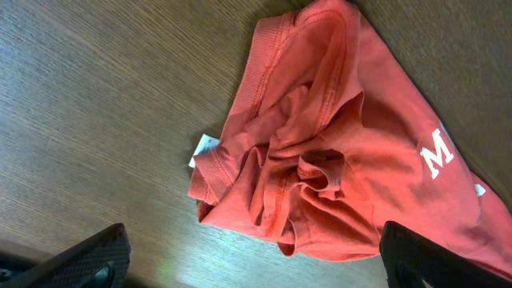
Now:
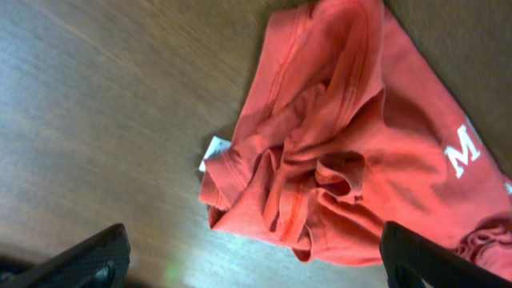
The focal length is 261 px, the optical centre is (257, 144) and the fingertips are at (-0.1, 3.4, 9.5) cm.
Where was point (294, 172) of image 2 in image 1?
[278, 168]
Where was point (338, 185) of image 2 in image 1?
[318, 180]
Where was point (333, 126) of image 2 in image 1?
[314, 125]
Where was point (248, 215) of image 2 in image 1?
[235, 210]
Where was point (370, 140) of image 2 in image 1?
[349, 139]
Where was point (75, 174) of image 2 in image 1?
[72, 171]
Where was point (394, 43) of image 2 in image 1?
[371, 50]
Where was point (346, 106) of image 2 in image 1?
[325, 107]
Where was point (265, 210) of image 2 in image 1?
[251, 205]
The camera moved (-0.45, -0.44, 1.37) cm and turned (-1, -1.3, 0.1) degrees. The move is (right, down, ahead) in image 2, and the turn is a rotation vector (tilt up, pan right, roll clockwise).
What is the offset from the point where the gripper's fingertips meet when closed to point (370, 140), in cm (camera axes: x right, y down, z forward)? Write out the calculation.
In image 1: (349, 139)
Lens distortion: small
Corrected for the turn = (349, 139) rotated by (1, 1.3, -0.1) degrees = (356, 134)
Disparity in x = 356 − 370 = -14 px
Pixels from centre = 356 − 257 = 99 px
Depth = (focal length × move right − pixels from centre × move ahead) / disparity = (261 × (-0.45) − 99 × 1.37) / (-14) = (-117.45 − 135.63) / (-14) = -253.08 / (-14) = 18.1 cm
Right of the camera = (x − centre x) × depth / focal length = (370 − 257) × 18.1 / 261 = 7.8 cm
Down from the camera = (y − centre y) × depth / focal length = (140 − 144) × 18.1 / 261 = -0.3 cm
From the fingertips = (right, down, depth) − fingertips = (7.8, -0.3, 18.1) − (-0.1, 3.4, 9.5) = (7.9, -3.7, 8.6) cm
Between the fingers? no
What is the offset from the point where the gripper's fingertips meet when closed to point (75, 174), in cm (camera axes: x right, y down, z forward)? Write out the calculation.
In image 1: (72, 171)
Lens distortion: small
Corrected for the turn = (72, 171) rotated by (1, 1.3, -0.1) degrees = (81, 166)
Disparity in y = 166 − 174 = -8 px, too small to triangulate
Estimated depth ≈ 19.9 cm
Right of the camera ≈ -14.1 cm
Down from the camera ≈ 2.3 cm
From the fingertips = (right, down, depth) − fingertips = (-14.1, 2.3, 19.9) − (-0.1, 3.4, 9.5) = (-14.0, -1.1, 10.4) cm
Between the fingers? no
